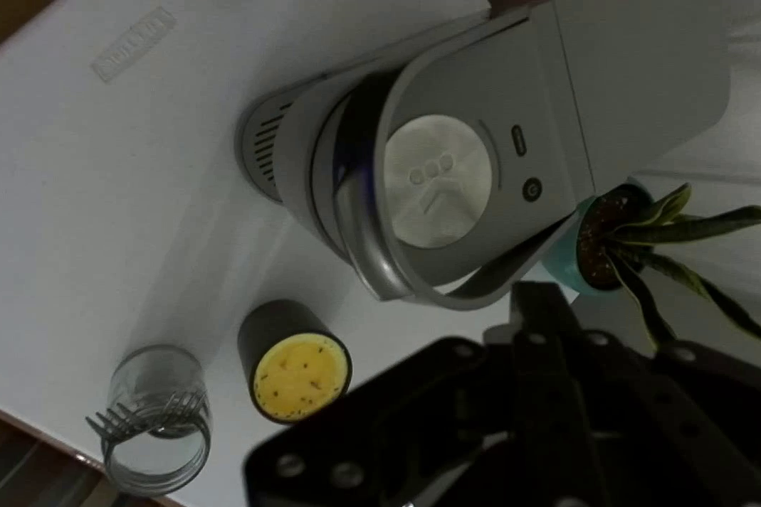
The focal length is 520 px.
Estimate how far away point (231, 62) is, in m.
0.469
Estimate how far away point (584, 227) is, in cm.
57.5
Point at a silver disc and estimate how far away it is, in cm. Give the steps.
Pixel: (438, 173)
Opposite edges: (430, 115), (447, 244)
Size in the image = √((447 - 430)² + (244 - 115)²) = 130 px
Real size ≈ 6.4 cm
Distance from the camera = focal length × real size / size in the image = 520 × 6.4 / 130 = 25.6 cm
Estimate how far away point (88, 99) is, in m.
0.426
